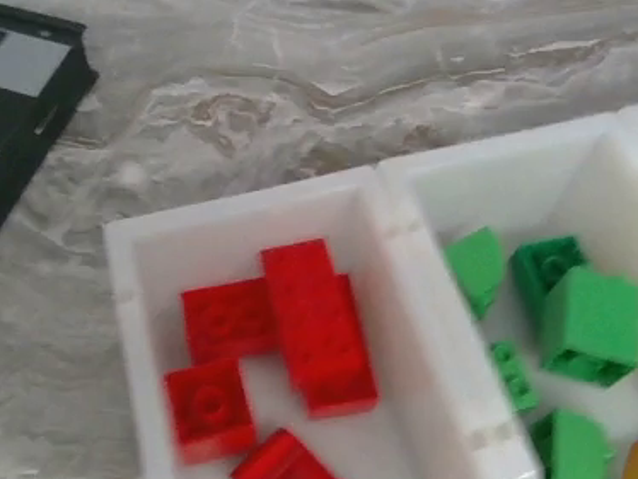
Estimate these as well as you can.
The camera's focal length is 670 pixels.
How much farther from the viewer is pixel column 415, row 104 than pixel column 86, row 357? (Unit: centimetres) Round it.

Pixel column 415, row 104 sits 10 cm further back.

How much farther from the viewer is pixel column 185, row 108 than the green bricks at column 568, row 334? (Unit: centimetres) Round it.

Pixel column 185, row 108 sits 12 cm further back.

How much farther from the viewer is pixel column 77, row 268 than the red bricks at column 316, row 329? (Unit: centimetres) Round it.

Pixel column 77, row 268 sits 6 cm further back.

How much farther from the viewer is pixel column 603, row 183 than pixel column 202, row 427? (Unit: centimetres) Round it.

Pixel column 603, row 183 sits 5 cm further back.

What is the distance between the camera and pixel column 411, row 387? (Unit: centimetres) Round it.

29 cm from the camera.

